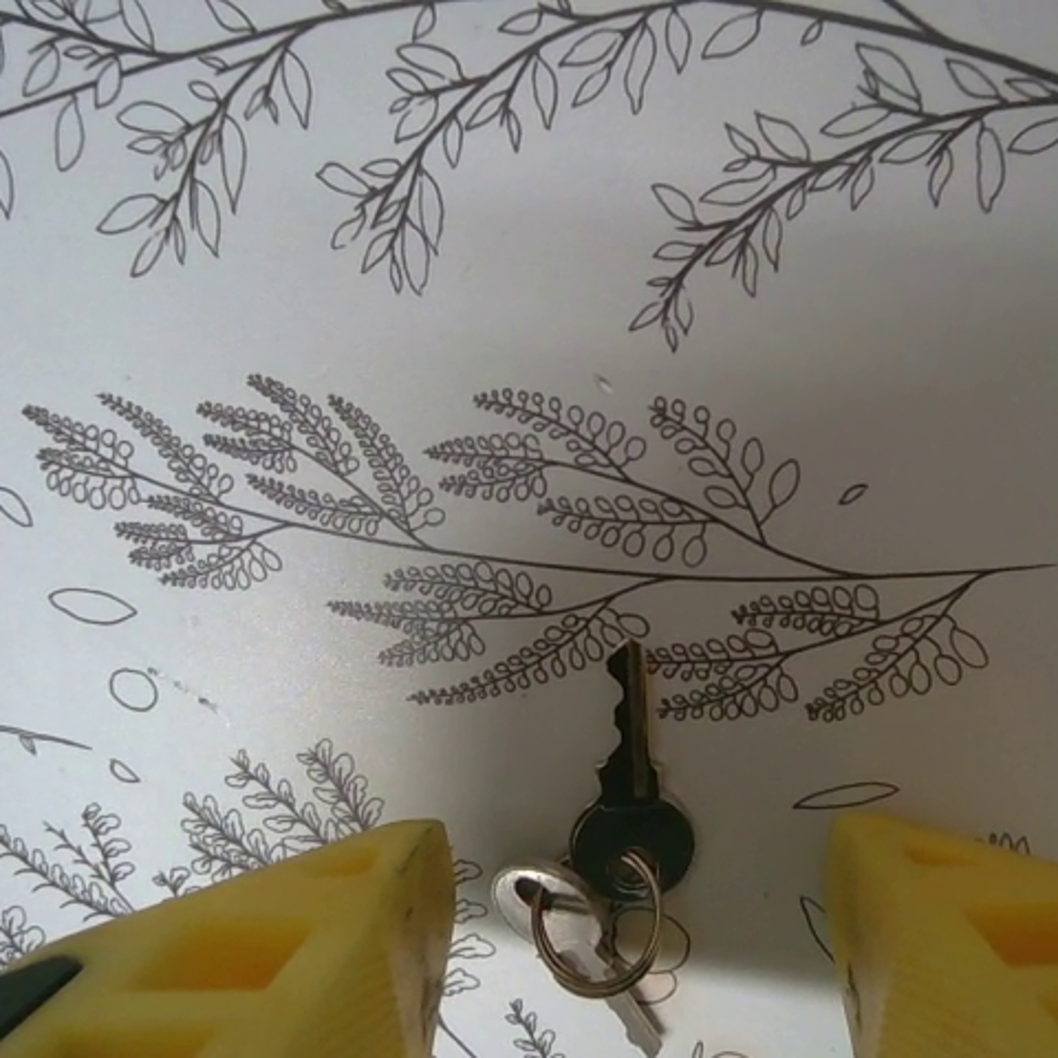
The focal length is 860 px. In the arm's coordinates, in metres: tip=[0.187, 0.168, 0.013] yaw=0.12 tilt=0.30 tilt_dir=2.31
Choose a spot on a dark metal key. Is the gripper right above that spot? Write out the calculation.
Dark metal key: pixel (627, 739)
Spot straight below the gripper: (642, 845)
Gap right in the picture ≈ -0.002 m
Gap up in the picture ≈ 0.012 m
Picture right, in the arm's axes = (cos(yaw), sin(yaw)) = (cos(0.12), sin(0.12)) = (0.993, 0.120)
Picture up, in the arm's axes = (-sin(yaw), cos(yaw)) = (-0.120, 0.993)
Move = gap right × picture right + gap up × picture up = -0.002 × (0.993, 0.120) + 0.012 × (-0.120, 0.993) = (-0.003, 0.012) m
Goal = tip + move = (0.187, 0.168) + (-0.003, 0.012) = (0.184, 0.180) m
Distance to move = √((-0.003)² + 0.012²) = 0.012 m
Lined up (within 0.02 m)? 0.012 < 0.02, so yes
